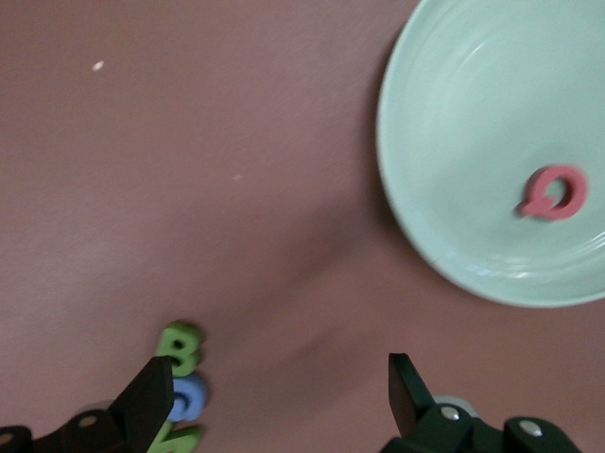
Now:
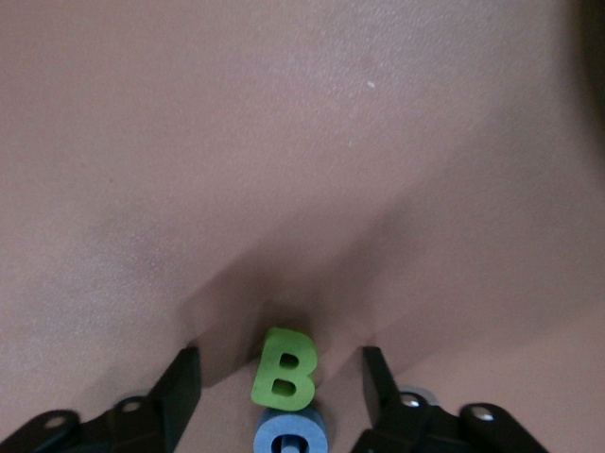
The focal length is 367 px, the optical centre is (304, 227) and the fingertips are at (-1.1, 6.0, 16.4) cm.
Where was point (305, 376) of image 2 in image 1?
[188, 355]
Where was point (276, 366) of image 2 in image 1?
[168, 348]
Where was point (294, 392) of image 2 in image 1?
[180, 364]
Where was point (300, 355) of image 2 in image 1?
[184, 341]
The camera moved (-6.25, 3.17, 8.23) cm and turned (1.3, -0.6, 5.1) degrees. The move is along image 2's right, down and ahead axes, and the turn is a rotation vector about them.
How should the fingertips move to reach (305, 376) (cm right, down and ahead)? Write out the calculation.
Match in image 1: (188, 355)
Lens distortion: small
With the camera's turn undone = (188, 355) rotated by (-1.3, 0.6, -5.1) degrees = (203, 374)
Parallax in x = 203 - 305 = -102 px
Pixels from centre = 203 - 304 = -101 px
Depth = (focal length · move right - pixels from centre · move ahead) / parallax = (367 · (-6.25) - (-101) · 8.23) / (-102) = (-2293.75 - (-831.23)) / (-102) = -1462.52 / (-102) = 14.3 cm
Right of the camera = (x - centre x) · depth / focal length = (305 - 304) · 14.3 / 367 = 0.0 cm
Down from the camera = (y - centre y) · depth / focal length = (376 - 227) · 14.3 / 367 = 5.8 cm
From the fingertips = (right, down, depth) - fingertips = (0.0, 5.8, 14.3) - (-1.1, 6.0, 16.4) = (1.1, -0.2, -2.1) cm
Between the fingers? yes
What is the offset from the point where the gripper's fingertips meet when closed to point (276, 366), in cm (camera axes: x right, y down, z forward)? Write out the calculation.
Match in image 1: (168, 348)
Lens distortion: small
With the camera's turn undone = (168, 348) rotated by (-1.3, 0.6, -5.1) degrees = (183, 368)
Parallax in x = 183 - 276 = -93 px
Pixels from centre = 183 - 304 = -121 px
Depth = (focal length · move right - pixels from centre · move ahead) / parallax = (367 · (-6.25) - (-121) · 8.23) / (-93) = (-2293.75 - (-995.83)) / (-93) = -1297.92 / (-93) = 14.0 cm
Right of the camera = (x - centre x) · depth / focal length = (276 - 304) · 14.0 / 367 = -1.1 cm
Down from the camera = (y - centre y) · depth / focal length = (366 - 227) · 14.0 / 367 = 5.3 cm
From the fingertips = (right, down, depth) - fingertips = (-1.1, 5.3, 14.0) - (-1.1, 6.0, 16.4) = (0.0, -0.7, -2.4) cm
Between the fingers? yes
